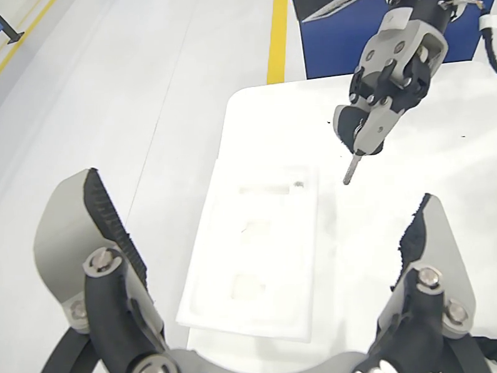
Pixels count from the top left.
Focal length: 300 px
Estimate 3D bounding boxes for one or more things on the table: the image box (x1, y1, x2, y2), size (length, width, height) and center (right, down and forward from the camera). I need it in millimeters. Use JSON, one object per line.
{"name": "white plastic tray", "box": [176, 160, 318, 342], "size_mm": [284, 199, 41], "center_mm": [14, 93, 509]}

